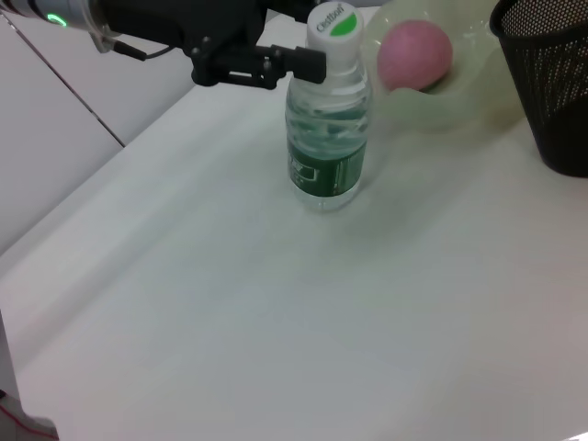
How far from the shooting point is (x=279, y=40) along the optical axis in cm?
83.8

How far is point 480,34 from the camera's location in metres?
0.505

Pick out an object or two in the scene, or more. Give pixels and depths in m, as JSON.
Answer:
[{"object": "pink peach", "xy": [415, 54], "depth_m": 0.461}, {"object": "plate", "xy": [459, 96], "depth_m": 0.402}]

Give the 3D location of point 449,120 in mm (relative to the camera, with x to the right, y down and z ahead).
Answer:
(117, -80, 439)

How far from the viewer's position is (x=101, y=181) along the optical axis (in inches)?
31.80

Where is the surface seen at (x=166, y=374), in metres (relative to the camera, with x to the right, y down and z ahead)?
(-0.101, 0.115, 0.424)

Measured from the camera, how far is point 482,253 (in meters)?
0.346

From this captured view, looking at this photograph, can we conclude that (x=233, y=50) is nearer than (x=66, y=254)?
Yes

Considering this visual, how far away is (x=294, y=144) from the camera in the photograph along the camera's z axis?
1.281 feet

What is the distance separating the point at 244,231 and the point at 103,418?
19.1cm

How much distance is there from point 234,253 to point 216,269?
2.2 centimetres

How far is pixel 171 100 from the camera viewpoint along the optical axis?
90.5cm

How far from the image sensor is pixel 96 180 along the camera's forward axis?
820mm

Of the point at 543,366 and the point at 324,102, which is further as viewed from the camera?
the point at 324,102

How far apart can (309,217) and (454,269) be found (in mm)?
155

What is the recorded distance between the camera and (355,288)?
0.383 meters

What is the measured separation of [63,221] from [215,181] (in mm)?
281

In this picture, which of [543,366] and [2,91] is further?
[2,91]
